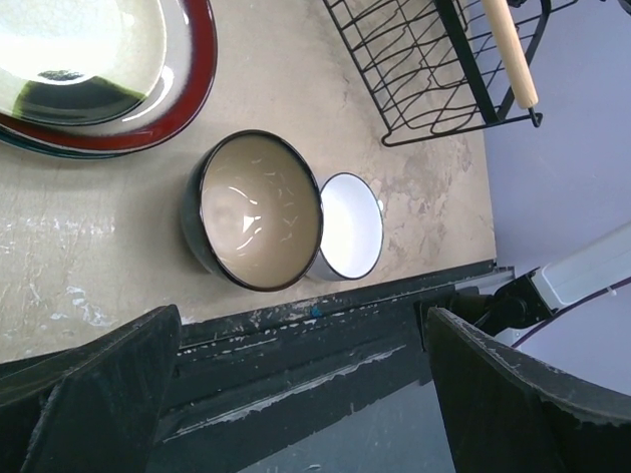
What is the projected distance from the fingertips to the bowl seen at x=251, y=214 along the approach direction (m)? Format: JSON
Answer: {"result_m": 0.199}
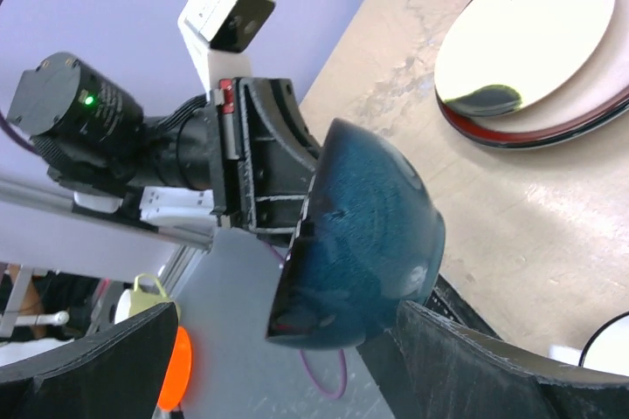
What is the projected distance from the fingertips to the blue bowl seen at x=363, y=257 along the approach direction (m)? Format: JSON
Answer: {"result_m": 0.014}
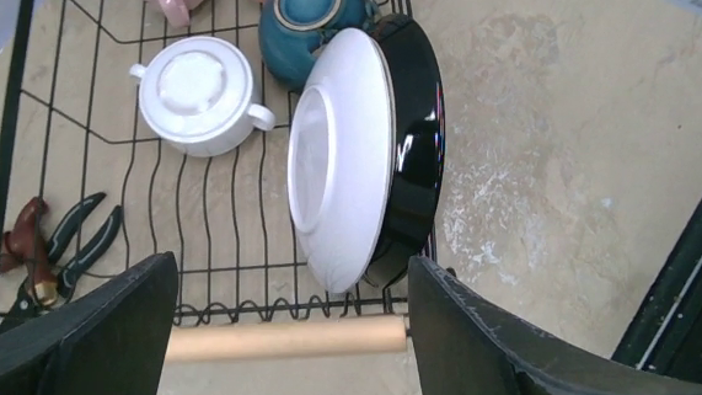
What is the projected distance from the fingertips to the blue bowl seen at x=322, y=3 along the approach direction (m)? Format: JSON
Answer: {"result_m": 0.338}
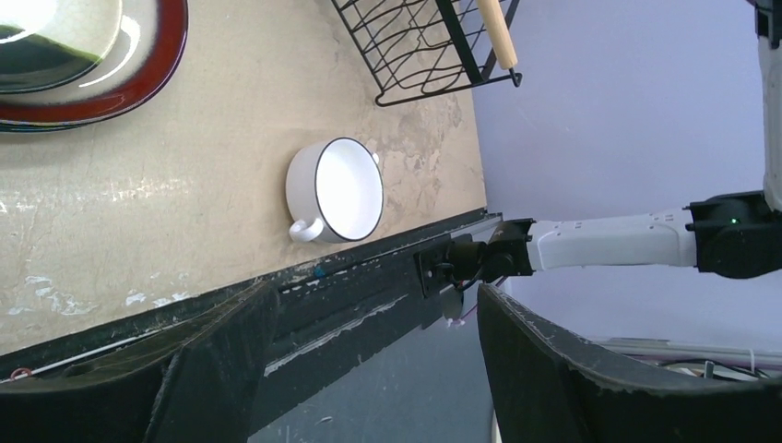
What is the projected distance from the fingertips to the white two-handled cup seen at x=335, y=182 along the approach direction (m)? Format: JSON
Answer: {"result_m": 0.252}
